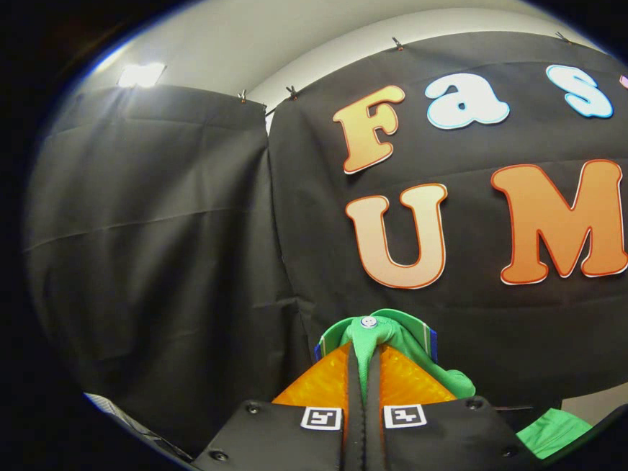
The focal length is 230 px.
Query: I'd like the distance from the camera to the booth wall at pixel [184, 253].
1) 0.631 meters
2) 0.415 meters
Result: 1
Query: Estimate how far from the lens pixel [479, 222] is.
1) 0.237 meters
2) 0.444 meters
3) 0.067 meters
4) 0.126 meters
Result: 2
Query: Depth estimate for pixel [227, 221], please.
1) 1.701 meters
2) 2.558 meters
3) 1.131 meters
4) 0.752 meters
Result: 4
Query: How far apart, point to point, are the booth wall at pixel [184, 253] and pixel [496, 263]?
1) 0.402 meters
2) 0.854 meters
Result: 2
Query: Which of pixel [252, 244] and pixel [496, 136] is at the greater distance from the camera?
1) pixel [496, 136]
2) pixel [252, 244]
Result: 2
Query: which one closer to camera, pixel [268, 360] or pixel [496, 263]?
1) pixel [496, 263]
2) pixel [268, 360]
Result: 1
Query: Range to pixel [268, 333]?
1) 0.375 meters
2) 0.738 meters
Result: 2
